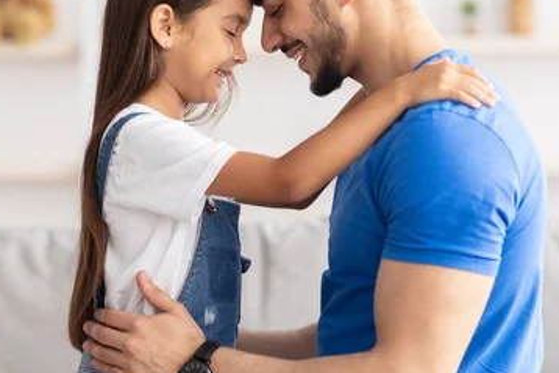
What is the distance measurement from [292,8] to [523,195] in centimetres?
43

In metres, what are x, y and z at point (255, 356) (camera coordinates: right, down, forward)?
(-0.03, 0.21, 1.55)

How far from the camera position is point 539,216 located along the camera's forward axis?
1532mm

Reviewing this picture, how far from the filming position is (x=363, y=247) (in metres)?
1.54

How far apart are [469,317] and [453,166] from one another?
0.17m

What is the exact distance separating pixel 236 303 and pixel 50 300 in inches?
30.0

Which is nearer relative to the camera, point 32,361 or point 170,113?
point 170,113

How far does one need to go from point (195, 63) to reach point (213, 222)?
23 centimetres

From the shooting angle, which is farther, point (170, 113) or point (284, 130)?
point (284, 130)

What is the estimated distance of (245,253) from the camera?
246cm

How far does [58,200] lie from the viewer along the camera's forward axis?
5432 millimetres

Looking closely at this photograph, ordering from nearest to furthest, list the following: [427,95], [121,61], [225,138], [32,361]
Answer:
[427,95], [121,61], [32,361], [225,138]

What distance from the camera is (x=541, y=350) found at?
1.64 metres

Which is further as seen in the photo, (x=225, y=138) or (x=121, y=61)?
(x=225, y=138)

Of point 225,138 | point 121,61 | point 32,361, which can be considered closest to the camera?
point 121,61

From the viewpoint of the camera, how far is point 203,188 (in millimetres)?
1605

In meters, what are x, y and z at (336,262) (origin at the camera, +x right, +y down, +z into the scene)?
(0.07, 0.10, 1.60)

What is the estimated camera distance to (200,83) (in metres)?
1.77

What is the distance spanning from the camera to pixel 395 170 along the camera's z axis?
144 centimetres

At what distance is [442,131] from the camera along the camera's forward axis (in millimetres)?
1428

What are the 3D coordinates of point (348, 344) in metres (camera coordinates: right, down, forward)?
(0.09, 0.20, 1.58)

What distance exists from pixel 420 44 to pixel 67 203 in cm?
393

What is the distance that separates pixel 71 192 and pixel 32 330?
3.00 metres
